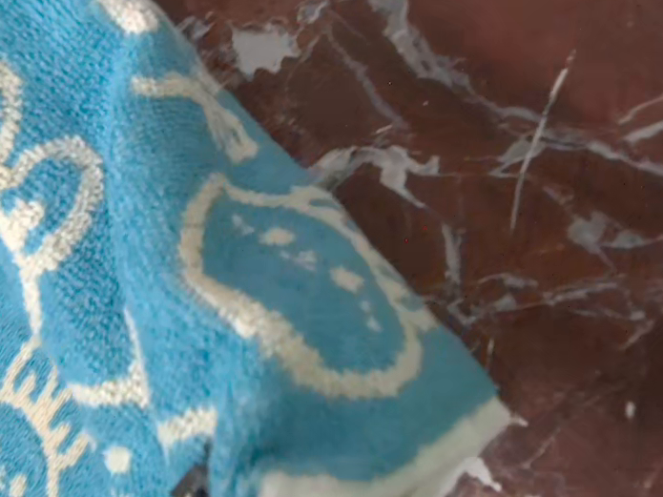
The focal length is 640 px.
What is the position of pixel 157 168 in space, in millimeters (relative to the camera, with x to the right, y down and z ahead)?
(-33, -14, 118)

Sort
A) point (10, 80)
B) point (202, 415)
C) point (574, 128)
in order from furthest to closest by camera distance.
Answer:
point (574, 128) > point (10, 80) > point (202, 415)

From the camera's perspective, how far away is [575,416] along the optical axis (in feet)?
0.55

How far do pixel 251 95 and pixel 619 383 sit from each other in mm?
114

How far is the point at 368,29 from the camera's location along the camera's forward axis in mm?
178

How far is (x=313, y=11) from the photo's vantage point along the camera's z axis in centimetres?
18.2

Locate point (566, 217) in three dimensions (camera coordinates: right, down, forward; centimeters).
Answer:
(5.5, -0.8, 16.8)

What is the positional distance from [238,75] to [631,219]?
108 millimetres

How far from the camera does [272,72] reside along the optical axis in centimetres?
18.5

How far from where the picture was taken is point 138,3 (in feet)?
0.43

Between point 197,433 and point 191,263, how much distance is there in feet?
0.09

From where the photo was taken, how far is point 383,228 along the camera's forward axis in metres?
0.18

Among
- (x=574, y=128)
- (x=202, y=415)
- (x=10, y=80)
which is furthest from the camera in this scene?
(x=574, y=128)

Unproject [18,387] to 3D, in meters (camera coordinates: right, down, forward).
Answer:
(-0.100, 0.041, 0.199)

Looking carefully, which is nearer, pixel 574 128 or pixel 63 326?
pixel 63 326

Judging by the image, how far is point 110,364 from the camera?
141 mm

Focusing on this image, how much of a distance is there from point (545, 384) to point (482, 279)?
1.03 inches

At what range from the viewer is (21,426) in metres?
0.20

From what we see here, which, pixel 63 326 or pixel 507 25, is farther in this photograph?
pixel 507 25

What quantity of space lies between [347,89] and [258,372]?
0.334 ft

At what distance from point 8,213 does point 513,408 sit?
12.7 cm

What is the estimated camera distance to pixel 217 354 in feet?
0.33
